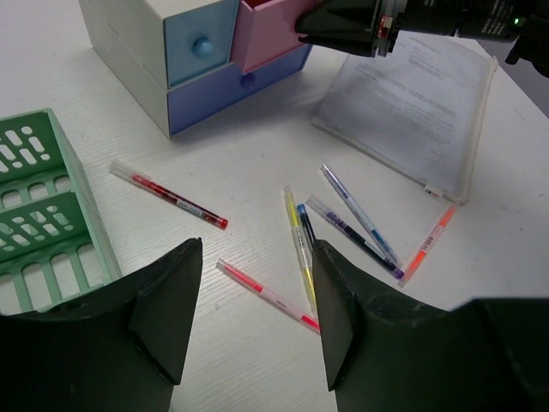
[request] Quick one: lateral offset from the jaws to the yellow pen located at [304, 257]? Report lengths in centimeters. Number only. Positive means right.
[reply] 4.4
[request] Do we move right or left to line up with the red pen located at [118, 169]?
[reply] left
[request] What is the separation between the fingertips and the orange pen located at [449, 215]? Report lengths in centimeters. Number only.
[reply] 37.9
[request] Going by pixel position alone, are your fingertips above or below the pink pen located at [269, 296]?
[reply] above
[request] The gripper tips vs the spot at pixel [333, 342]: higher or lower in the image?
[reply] higher
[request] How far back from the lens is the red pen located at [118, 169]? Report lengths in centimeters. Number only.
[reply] 35.8
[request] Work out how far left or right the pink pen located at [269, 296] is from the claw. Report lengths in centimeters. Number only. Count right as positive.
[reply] 0.7
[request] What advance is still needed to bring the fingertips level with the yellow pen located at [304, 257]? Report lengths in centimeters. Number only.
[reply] 11.1
